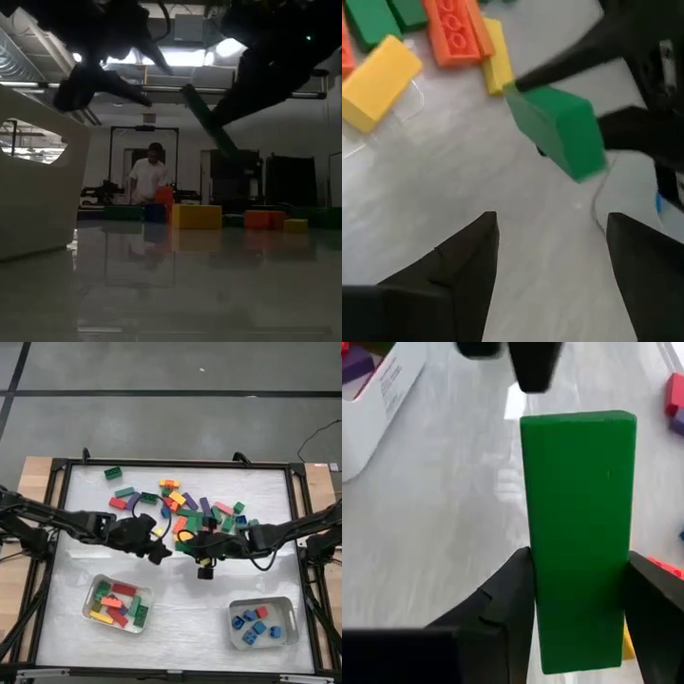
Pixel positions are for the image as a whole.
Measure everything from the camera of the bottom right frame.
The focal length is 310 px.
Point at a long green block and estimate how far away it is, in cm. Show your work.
Pixel: (578, 523)
Edges: (531, 545), (629, 538)
Span in pixels = √((629 − 531)² + (545 − 538)²) = 98 px
True span ≈ 2.9 cm
Distance from the camera = focal length × true span ÷ span in pixels = 310 × 2.9 ÷ 98 = 9.2 cm
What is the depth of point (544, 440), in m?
0.079
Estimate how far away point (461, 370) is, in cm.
32.1
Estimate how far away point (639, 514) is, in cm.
28.1
